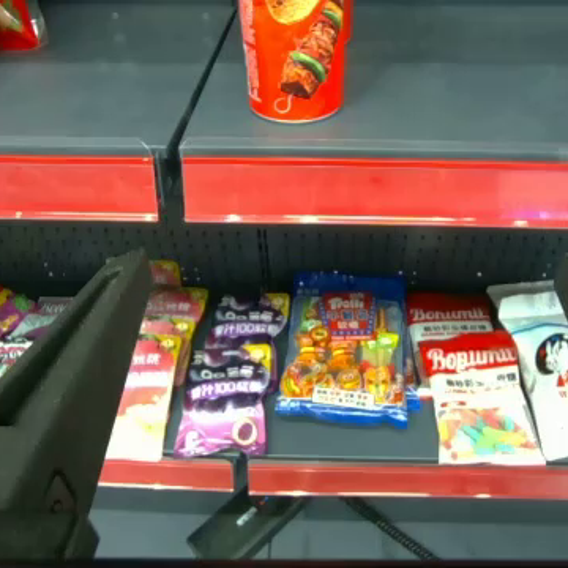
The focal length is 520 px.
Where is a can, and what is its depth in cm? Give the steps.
Position in the image: (292, 29)
Endpoints: (246, 61), (344, 61)
Size in the image = 344 − 246 = 98 px
True size ≈ 6.2 cm
Distance = focal length × true size ÷ size in the image = 520 × 6.2 ÷ 98 = 32.9 cm
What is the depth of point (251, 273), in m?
0.773
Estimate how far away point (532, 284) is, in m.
0.742
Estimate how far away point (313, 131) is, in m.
0.330
